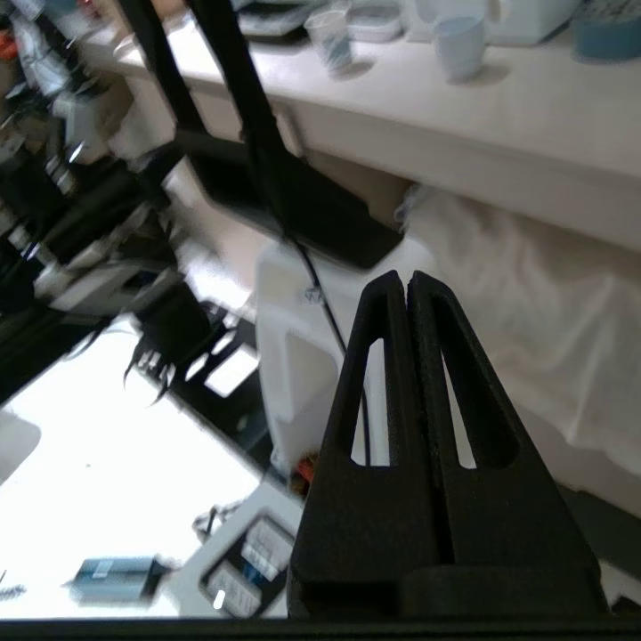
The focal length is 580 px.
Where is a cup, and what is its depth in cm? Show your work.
Pixel: (460, 34)
Opposite edges: (435, 48), (484, 48)
Size in the image = 484 - 435 = 49 px
True size ≈ 7.1 cm
Depth = focal length * true size / size in the image = 580 * 7.1 / 49 = 84.0 cm
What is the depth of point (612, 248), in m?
0.912
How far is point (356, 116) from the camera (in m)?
0.904
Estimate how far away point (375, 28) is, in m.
1.097
